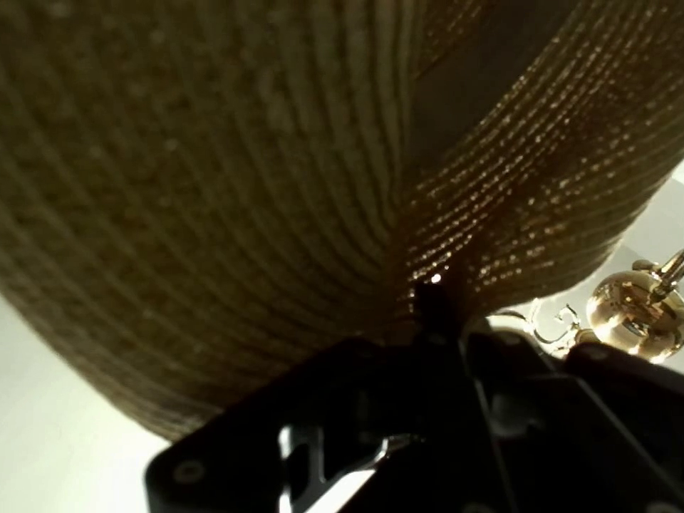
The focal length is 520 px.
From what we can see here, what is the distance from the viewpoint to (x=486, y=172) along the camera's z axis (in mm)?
149

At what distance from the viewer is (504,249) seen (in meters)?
0.145

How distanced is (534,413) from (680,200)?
2255 millimetres

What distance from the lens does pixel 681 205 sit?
1.965m

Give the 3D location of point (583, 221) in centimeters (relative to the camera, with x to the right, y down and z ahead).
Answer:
(6.7, -1.0, 14.4)

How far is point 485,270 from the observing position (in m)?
0.146

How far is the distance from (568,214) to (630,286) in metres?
0.578

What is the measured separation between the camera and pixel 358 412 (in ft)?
0.391

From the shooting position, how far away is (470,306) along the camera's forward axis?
0.143 meters

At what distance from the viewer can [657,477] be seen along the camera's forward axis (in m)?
0.074

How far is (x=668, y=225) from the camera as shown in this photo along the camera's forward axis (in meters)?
2.008

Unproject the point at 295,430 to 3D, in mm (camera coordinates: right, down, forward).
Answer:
(-9, 32, 96)

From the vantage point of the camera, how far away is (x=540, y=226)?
0.144 meters

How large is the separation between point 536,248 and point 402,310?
42 millimetres

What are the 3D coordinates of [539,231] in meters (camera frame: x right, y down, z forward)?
(0.055, -0.007, 0.144)
